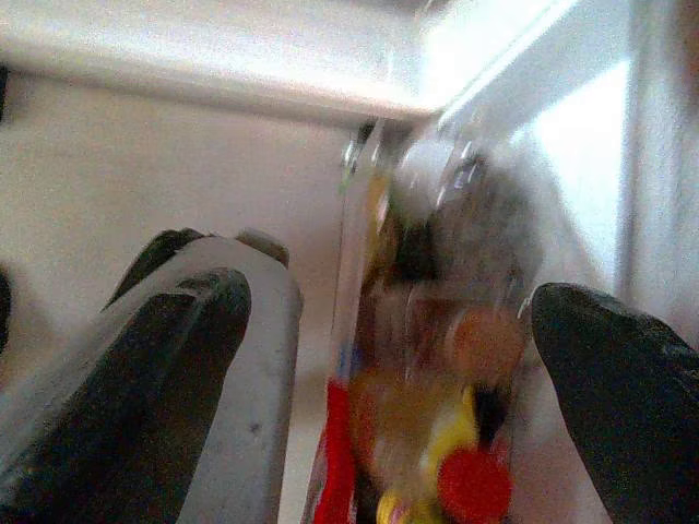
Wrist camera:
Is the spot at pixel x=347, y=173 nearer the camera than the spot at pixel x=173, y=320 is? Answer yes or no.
no
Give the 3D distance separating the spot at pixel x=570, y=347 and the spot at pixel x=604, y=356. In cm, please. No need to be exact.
approx. 1 cm
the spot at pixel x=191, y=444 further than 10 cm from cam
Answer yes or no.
no
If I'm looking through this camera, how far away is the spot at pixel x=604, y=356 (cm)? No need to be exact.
approx. 8 cm
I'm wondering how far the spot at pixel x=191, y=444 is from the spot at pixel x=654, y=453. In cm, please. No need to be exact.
approx. 7 cm
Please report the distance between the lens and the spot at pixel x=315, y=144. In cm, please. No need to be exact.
approx. 59 cm
